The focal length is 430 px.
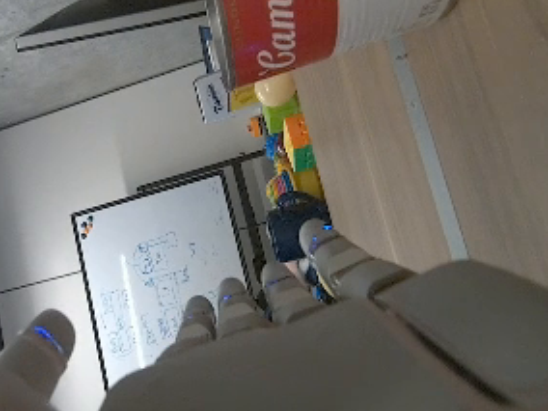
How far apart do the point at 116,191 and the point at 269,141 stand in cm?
149.7

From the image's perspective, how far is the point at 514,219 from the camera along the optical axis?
0.23 metres

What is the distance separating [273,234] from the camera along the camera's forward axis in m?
0.70

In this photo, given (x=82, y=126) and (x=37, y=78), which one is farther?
(x=82, y=126)

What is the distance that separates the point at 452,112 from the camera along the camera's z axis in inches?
9.82

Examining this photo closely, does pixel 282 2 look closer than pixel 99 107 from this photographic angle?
Yes

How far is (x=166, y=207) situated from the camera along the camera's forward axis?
77.44 inches

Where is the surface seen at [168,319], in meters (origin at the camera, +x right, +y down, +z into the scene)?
(-0.483, 0.482, 1.902)

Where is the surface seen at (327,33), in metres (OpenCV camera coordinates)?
(0.020, -0.070, 0.209)

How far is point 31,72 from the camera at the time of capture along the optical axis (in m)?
1.77

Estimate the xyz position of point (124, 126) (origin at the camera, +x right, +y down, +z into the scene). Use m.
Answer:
(-0.804, -0.398, 2.201)

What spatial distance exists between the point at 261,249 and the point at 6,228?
1408mm

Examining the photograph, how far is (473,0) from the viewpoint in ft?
0.70

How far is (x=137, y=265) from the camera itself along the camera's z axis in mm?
1924

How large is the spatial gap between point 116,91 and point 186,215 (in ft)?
2.61

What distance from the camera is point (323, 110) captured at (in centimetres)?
47.4

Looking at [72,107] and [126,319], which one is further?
[72,107]

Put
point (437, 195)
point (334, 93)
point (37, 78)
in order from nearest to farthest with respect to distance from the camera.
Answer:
point (437, 195) → point (334, 93) → point (37, 78)

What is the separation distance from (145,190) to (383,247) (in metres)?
1.72

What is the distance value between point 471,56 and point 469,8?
0.02 m

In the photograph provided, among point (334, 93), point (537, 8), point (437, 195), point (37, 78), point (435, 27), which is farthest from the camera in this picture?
point (37, 78)

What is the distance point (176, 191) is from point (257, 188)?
392mm

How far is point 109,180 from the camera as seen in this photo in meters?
2.16
